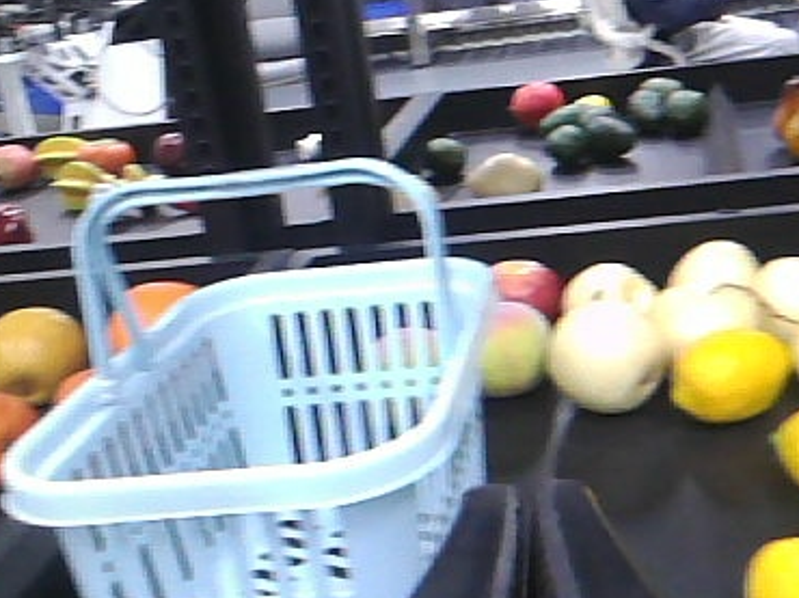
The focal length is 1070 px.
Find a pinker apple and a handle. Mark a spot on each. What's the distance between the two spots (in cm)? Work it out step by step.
Pinker apple: at (515, 340), depth ≈ 81.7 cm
Handle: at (102, 288), depth ≈ 55.8 cm
Offset in the image plane ≈ 21.6 cm
Depth offset = 81.7 - 55.8 = 25.9 cm
Distance = sqrt(offset in the image plane^2 + depth offset^2) = sqrt(21.6^2 + 25.9^2) = 33.7 cm
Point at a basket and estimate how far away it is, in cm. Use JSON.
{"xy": [251, 482], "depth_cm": 43.0}
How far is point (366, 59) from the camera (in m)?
1.046
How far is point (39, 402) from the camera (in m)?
0.927
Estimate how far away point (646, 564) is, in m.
0.607
